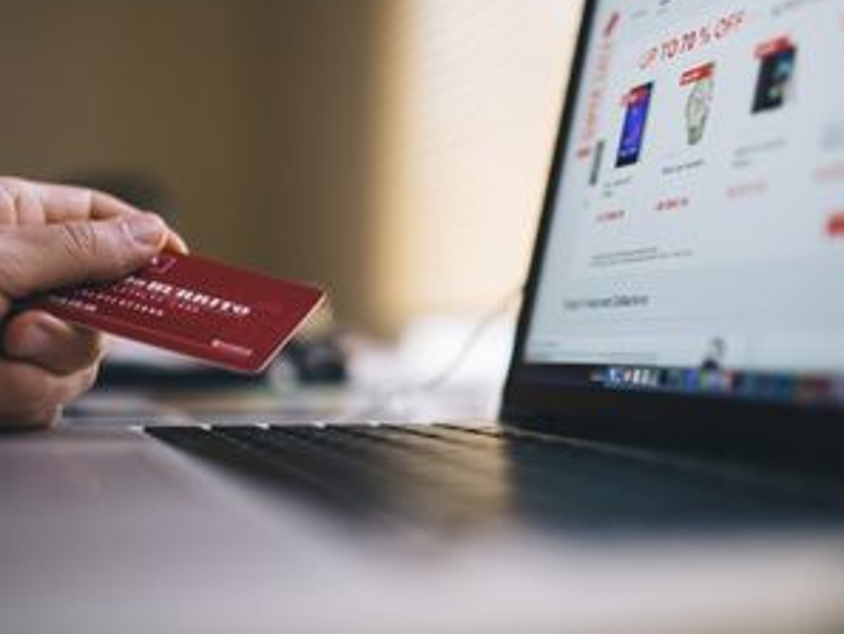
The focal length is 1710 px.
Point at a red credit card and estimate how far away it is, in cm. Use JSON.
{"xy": [194, 311], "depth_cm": 48.0}
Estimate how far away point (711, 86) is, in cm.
42.8
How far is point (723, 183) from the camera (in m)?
0.41
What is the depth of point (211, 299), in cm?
48.5
